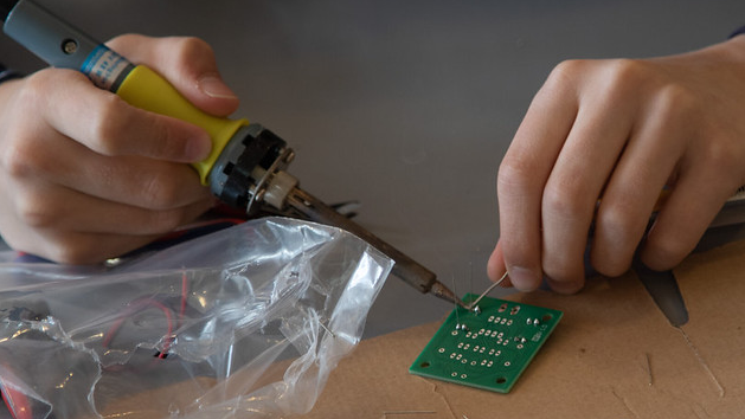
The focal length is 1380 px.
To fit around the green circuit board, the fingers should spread 3.6 cm.
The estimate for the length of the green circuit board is 5.6 cm.
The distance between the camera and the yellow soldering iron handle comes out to 50.0 cm.
